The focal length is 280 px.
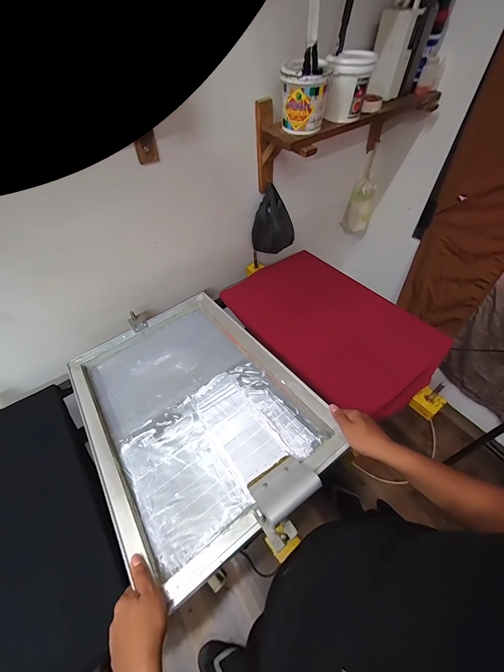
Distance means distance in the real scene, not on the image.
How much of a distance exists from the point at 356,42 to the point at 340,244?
0.78 meters

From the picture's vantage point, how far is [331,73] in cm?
66.4

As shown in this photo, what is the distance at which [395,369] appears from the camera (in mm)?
838

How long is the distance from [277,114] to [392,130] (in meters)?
0.50

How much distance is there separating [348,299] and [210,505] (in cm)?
70.7

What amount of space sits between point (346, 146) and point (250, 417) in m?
1.17

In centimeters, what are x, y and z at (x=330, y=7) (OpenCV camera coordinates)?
(19.1, -79.5, 68.2)

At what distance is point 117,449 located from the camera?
63.8 cm

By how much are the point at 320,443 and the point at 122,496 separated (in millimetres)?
405

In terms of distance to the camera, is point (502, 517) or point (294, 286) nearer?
point (502, 517)

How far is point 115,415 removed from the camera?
0.70m

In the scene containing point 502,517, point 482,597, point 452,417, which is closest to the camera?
point 482,597

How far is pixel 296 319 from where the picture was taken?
1030 millimetres

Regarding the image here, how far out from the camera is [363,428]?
1.768ft

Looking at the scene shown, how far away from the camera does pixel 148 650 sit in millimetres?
358

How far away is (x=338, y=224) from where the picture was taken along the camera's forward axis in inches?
56.33

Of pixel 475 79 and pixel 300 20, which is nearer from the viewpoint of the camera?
pixel 300 20

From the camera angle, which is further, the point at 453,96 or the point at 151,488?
the point at 453,96

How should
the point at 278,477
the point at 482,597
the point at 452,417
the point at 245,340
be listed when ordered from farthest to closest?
the point at 452,417
the point at 245,340
the point at 278,477
the point at 482,597

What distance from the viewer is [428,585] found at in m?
0.33

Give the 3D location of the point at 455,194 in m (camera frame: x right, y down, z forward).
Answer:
(0.724, -0.506, 1.004)

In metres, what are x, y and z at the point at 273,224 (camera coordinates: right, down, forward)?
(0.077, -0.394, 0.996)

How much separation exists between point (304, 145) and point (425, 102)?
0.51 meters
